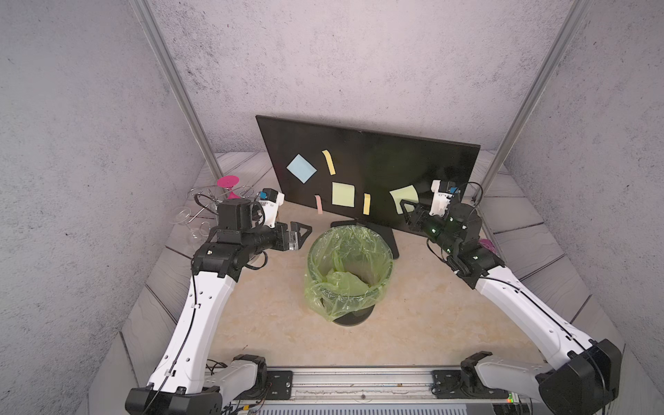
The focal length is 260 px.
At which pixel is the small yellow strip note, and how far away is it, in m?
(367, 196), 0.822 m
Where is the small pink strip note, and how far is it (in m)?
(319, 206), 0.931 m
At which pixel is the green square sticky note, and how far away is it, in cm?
(343, 194), 82.9 cm
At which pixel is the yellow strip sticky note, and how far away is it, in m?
(331, 169), 0.772 m
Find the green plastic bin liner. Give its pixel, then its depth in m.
(349, 266), 0.883 m
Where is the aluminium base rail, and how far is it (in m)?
(286, 385), 0.742 m
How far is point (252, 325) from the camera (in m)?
0.87
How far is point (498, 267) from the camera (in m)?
0.53
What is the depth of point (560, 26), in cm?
75.6
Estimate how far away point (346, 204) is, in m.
0.84
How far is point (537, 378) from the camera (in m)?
0.47
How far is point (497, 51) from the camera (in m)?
0.80
